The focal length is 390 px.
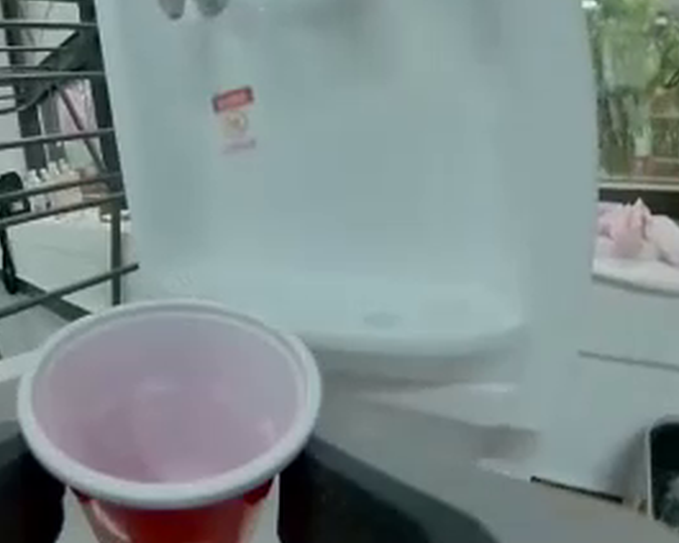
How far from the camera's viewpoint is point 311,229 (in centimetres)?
25.1

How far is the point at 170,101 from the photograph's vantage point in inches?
10.17

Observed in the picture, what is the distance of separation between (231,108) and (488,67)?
15.8cm

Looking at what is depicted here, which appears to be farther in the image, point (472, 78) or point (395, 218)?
point (395, 218)

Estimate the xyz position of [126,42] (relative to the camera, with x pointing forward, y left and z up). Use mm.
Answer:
(230, 146, 175)

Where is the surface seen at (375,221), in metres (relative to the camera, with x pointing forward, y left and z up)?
(0.233, -0.021, 0.028)

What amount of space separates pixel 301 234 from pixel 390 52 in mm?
121

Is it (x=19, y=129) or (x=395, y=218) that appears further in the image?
(x=19, y=129)

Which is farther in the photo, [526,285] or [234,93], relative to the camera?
[234,93]

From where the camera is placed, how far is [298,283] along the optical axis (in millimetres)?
262

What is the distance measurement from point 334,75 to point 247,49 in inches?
2.54

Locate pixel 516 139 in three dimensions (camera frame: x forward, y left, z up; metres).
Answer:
(0.185, -0.085, 0.059)

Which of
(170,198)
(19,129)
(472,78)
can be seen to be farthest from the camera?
(19,129)

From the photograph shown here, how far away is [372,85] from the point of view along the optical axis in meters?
0.209

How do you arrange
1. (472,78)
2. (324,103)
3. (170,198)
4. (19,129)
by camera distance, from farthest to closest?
1. (19,129)
2. (170,198)
3. (324,103)
4. (472,78)

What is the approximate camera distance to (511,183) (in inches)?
7.59

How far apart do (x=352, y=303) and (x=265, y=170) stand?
0.102 m

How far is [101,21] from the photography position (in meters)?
0.224

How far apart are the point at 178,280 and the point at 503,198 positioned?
8.81 inches

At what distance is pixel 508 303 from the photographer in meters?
0.209

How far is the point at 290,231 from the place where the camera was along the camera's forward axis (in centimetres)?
25.8

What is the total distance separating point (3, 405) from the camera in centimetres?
20.6

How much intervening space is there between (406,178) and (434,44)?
0.070 meters
